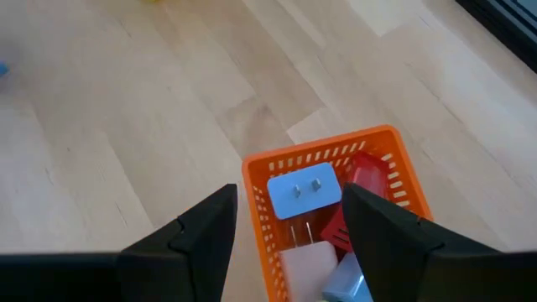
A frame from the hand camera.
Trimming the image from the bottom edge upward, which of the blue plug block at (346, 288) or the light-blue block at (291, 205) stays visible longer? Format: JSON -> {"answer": "the light-blue block"}
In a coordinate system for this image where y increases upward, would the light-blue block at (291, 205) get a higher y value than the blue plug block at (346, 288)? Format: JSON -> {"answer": "yes"}
